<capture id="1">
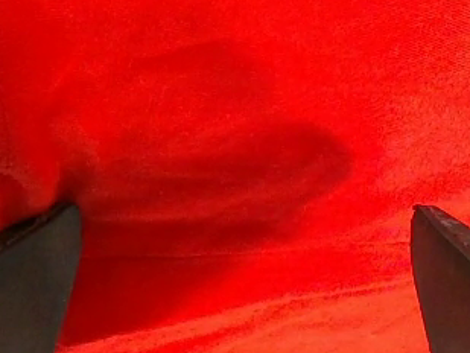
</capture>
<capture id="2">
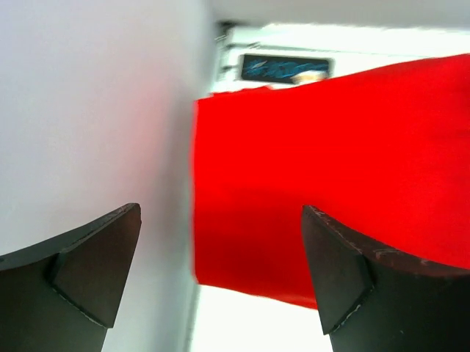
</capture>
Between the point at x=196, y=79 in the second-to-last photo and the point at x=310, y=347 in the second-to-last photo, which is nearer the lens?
the point at x=196, y=79 in the second-to-last photo
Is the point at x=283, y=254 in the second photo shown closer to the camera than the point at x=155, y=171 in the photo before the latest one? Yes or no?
no
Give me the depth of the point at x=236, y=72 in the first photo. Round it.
0.13 m
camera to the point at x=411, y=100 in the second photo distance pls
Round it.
0.25 m
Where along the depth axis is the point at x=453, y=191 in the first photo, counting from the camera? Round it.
0.19 m
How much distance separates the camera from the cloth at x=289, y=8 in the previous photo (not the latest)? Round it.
0.12 m
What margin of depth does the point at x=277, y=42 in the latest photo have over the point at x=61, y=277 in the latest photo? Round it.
0.27 m
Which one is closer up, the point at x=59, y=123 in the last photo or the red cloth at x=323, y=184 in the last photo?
the point at x=59, y=123 in the last photo
